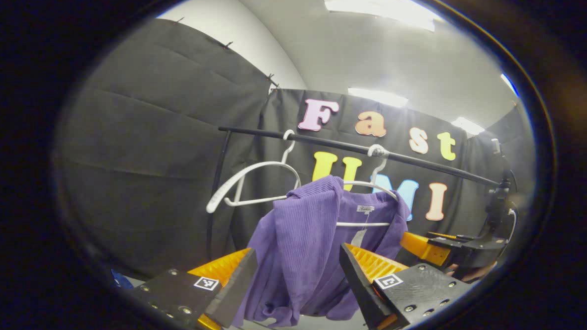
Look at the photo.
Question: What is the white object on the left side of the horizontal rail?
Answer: A white clothes hanger.

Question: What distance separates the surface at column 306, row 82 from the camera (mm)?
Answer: I'd estimate 3483 millimetres.

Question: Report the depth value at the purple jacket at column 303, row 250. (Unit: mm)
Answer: About 228 millimetres from the camera.

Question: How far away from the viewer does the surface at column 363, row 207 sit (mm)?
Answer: I'd say 347 millimetres.

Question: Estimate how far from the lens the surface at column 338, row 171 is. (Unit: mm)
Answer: Estimated at 1074 millimetres.

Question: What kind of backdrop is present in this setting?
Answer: The backdrop consists of black fabric hung like a curtain.

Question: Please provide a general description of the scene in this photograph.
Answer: A wide-angle view shows a purple garment near white hangers on a dark horizontal rail, with black and yellow-orange gripper jaws in the foreground. Behind the rail, dark fabric is decorated with colourful letters, and bright lights are visible on the ceiling above.

